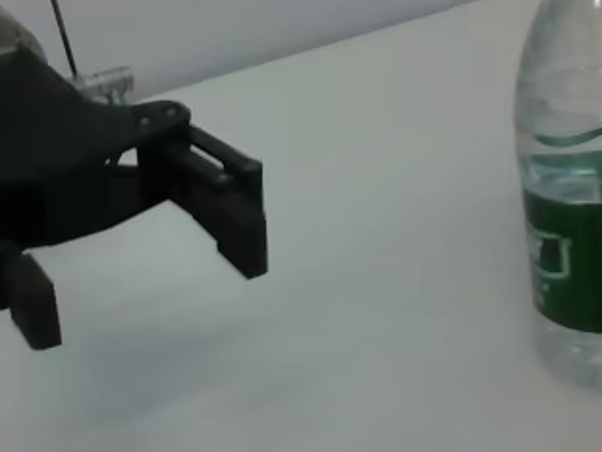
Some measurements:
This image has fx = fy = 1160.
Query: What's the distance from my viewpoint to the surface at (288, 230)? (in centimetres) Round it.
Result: approx. 62 cm
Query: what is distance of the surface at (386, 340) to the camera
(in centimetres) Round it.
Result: approx. 51 cm
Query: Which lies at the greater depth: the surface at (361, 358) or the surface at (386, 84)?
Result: the surface at (386, 84)
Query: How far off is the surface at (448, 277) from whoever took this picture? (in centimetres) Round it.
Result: approx. 55 cm
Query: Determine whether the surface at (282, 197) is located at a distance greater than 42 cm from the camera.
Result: yep
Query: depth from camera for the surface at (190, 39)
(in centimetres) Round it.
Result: approx. 87 cm
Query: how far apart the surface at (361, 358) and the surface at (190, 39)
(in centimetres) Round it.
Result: approx. 43 cm
